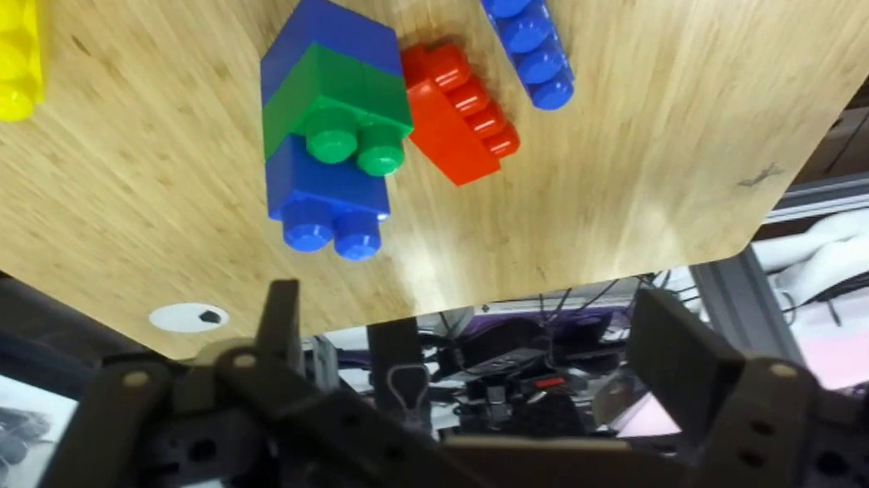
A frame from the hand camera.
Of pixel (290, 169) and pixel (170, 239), pixel (170, 239) is lower.
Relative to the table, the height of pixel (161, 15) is 0cm.
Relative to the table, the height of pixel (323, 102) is 8cm.
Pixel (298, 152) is 9cm above the table.
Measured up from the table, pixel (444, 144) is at 3cm.
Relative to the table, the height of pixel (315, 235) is 13cm.
